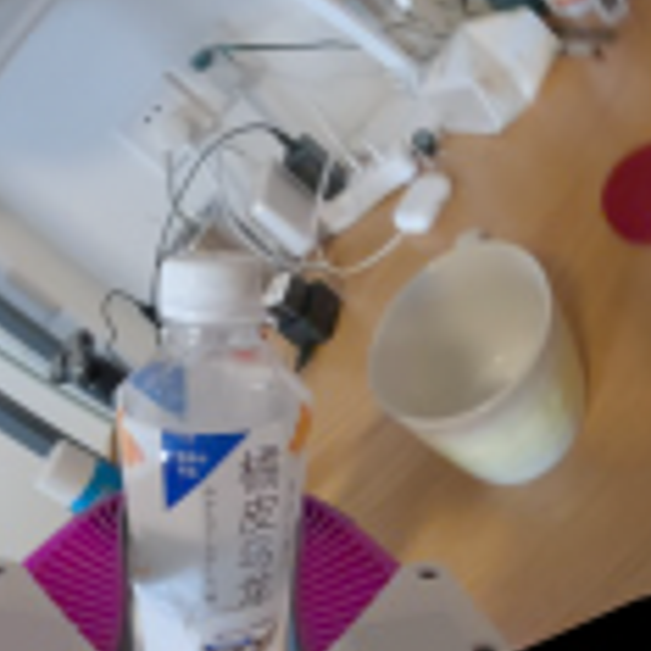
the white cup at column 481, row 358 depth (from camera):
258 mm
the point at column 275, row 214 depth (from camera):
447 mm
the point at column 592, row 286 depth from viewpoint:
255 mm
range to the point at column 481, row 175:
391 mm
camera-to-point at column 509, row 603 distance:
185 mm
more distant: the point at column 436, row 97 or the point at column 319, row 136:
The point at column 319, row 136
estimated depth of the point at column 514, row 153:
373 mm
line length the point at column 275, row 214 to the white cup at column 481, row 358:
261 mm
